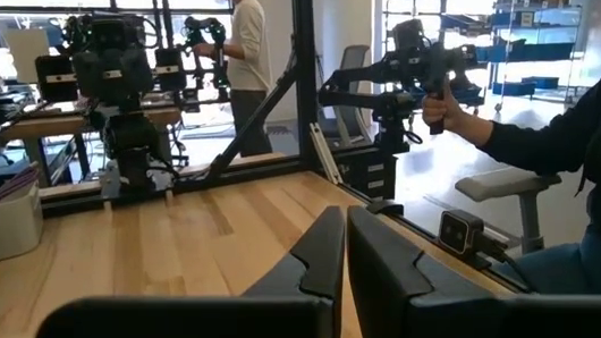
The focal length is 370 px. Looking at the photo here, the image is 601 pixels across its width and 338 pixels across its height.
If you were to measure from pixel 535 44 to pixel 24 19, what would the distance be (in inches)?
246.20

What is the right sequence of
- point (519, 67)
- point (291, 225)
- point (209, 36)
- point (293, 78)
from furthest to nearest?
point (519, 67) > point (209, 36) > point (293, 78) > point (291, 225)

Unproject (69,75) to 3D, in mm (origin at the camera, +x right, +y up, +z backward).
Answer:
(-313, 127, -501)

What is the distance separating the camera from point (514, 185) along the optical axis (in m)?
0.741

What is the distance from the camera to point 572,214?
236.8cm

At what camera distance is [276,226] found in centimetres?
58.7

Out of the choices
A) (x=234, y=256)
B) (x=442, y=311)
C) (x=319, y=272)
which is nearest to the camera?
(x=442, y=311)

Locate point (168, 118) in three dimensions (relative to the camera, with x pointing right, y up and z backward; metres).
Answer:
(-0.669, 0.257, -1.880)

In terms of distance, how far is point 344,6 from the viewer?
13.779 ft

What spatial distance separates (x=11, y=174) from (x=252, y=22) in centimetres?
166.4

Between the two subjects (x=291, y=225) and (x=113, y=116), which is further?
(x=113, y=116)

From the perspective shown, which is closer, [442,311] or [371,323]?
[442,311]

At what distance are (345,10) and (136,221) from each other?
4.151 meters

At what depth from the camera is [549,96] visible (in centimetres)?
488.6

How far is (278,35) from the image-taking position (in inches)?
141.20

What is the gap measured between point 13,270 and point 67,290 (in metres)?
0.116

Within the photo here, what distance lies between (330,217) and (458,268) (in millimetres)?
415

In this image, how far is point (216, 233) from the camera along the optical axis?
22.68 inches

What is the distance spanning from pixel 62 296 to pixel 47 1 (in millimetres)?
4852

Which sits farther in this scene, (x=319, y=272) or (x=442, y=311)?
(x=319, y=272)

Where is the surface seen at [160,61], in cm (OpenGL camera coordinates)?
(-21.7, 16.7, -57.2)

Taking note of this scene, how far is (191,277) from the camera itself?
0.465m

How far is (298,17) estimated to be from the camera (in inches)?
29.68
